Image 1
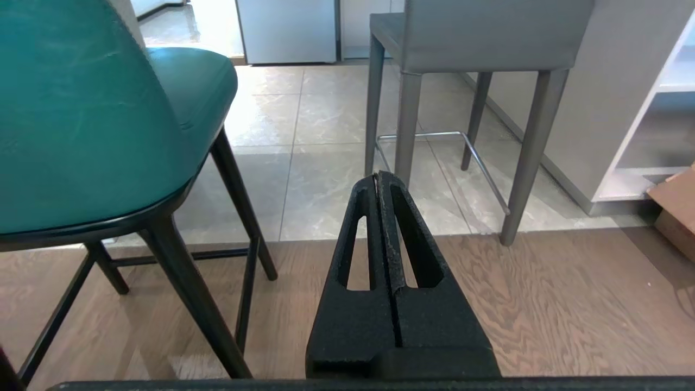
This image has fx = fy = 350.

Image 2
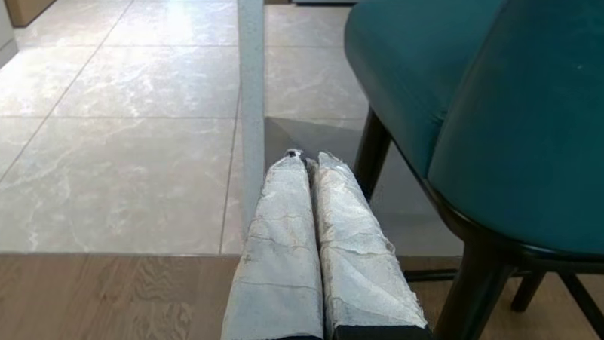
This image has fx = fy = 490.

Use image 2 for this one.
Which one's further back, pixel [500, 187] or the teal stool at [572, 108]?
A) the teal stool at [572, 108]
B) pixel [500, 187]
B
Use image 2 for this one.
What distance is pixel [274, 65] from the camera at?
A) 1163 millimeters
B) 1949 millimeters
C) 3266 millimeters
B
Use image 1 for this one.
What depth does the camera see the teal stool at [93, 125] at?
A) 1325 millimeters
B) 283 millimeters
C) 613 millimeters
B
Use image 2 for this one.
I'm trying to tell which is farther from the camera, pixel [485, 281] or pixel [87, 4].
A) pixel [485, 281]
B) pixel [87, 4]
B
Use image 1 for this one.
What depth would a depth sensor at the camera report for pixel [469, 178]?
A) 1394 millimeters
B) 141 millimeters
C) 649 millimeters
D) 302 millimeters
A
